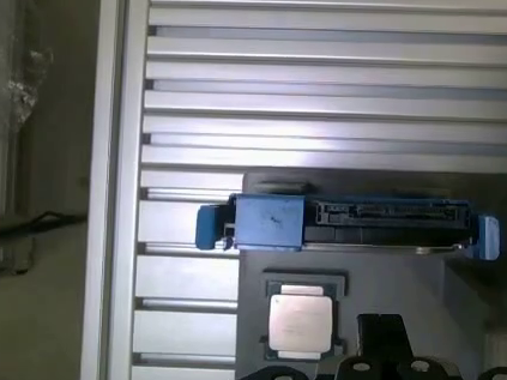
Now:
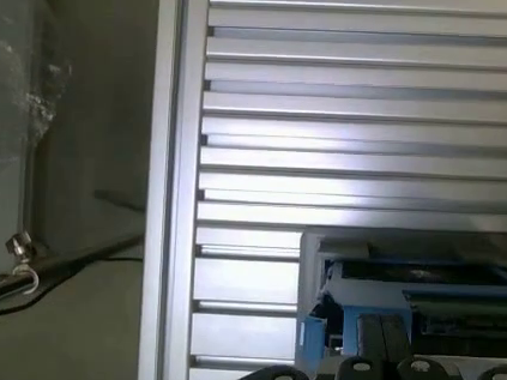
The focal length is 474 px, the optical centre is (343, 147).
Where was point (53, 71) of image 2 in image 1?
[34, 57]
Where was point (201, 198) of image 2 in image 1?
[147, 142]
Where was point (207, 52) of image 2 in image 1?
out of view
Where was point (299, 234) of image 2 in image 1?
[241, 175]
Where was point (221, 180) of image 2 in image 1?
[166, 123]
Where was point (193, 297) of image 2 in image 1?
[138, 240]
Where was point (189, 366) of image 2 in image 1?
[134, 308]
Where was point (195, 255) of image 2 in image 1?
[140, 198]
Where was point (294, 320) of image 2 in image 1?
[237, 262]
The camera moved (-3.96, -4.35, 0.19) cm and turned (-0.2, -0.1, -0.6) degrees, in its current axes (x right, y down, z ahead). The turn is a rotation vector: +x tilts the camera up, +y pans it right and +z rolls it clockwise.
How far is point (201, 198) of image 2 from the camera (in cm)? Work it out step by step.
In image 1: (147, 142)
Lens distortion: small
Without the rotation = (147, 142) rotated by (0.2, 0.1, 0.6) degrees = (148, 138)
Shift in y = 138 − 198 = -60 px
Pixels from centre = 138 − 147 = -9 px
Depth = (focal length × move down − pixels from centre × move ahead) / shift = (474 × (-4.35) − (-9) × 0.19) / (-60) = (-2061.9 − (-1.71)) / (-60) = -2060.19 / (-60) = 34.3 cm
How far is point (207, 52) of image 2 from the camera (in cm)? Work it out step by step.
In image 1: out of view, so can't triangulate
Estimated depth ≈ 34.5 cm
